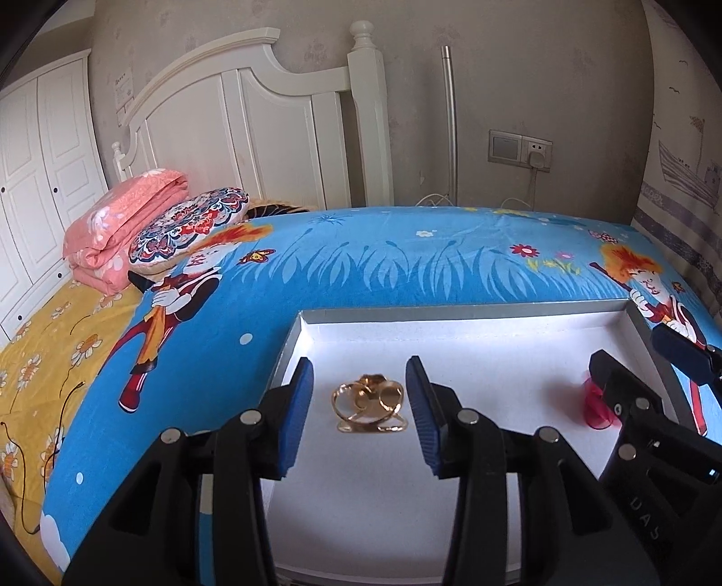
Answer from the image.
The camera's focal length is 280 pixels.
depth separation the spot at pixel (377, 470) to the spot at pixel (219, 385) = 2 inches
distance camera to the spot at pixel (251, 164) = 32 inches
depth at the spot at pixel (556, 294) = 9 inches
